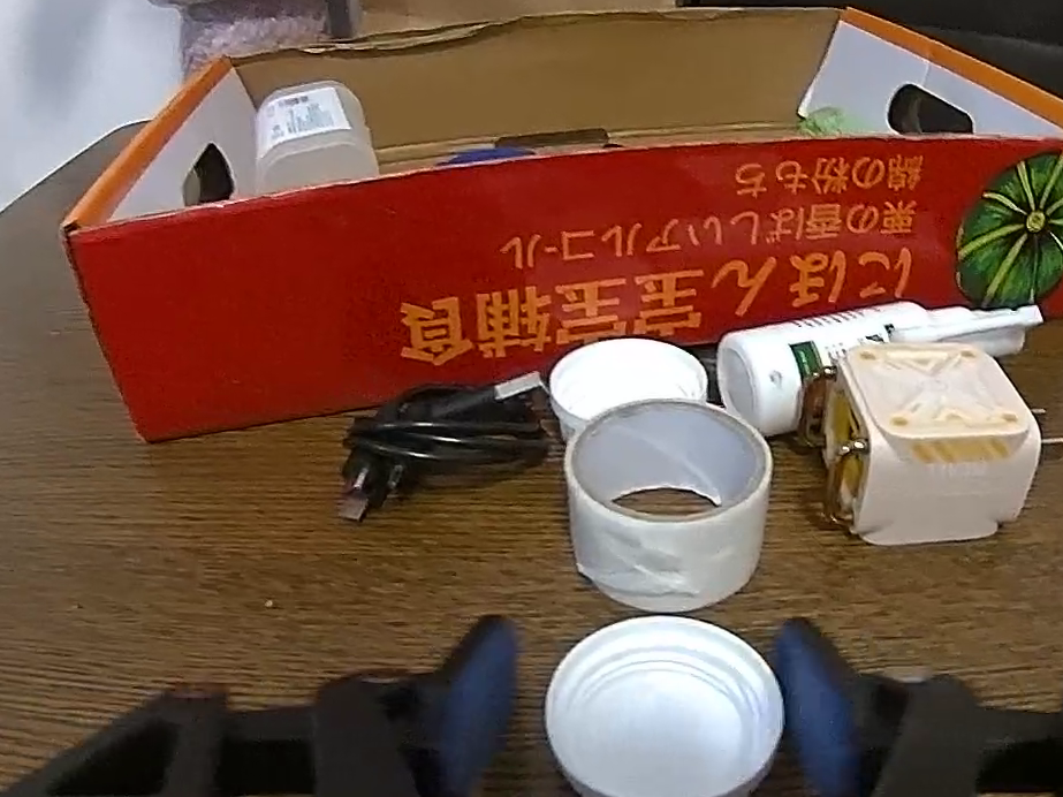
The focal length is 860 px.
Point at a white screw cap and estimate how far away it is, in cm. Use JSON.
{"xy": [665, 713], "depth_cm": 13.7}
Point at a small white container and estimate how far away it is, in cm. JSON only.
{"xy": [310, 131], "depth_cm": 25.3}
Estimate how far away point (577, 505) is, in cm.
17.5
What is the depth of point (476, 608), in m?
0.181
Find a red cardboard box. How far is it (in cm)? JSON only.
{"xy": [608, 282], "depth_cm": 23.4}
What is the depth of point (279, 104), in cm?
28.1
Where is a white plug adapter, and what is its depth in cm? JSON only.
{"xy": [931, 454], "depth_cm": 18.1}
